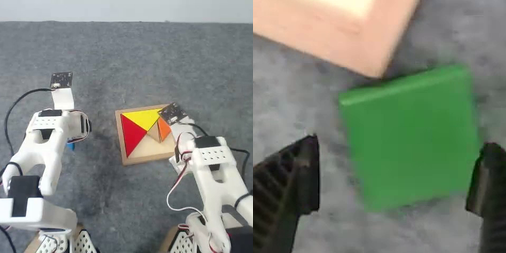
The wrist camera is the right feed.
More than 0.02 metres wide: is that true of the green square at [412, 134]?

Yes

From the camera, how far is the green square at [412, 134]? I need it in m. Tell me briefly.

0.128 metres from the camera.

